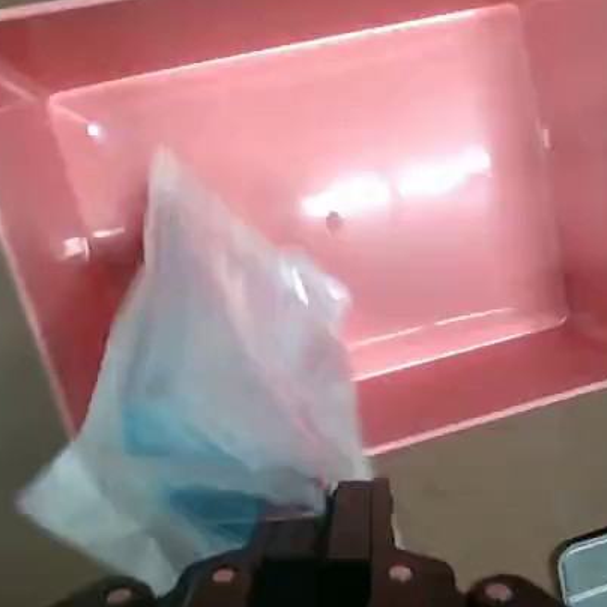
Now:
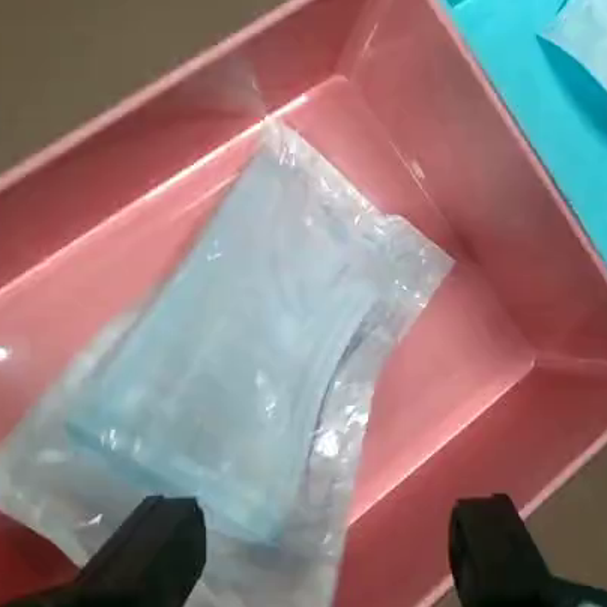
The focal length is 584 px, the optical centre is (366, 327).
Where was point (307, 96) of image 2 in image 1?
[478, 14]
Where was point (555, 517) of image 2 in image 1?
[524, 453]
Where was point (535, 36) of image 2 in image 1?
out of view
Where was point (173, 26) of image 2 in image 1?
out of view
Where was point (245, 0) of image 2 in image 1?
out of view
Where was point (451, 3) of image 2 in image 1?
out of view
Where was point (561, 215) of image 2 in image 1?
out of view
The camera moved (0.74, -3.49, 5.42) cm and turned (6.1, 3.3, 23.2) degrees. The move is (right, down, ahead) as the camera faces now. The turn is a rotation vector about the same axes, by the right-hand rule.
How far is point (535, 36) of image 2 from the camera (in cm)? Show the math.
In image 1: out of view, so can't triangulate
Estimated depth ≈ 37.7 cm
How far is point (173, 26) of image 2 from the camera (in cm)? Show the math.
In image 1: out of view, so can't triangulate
Estimated depth ≈ 31.8 cm
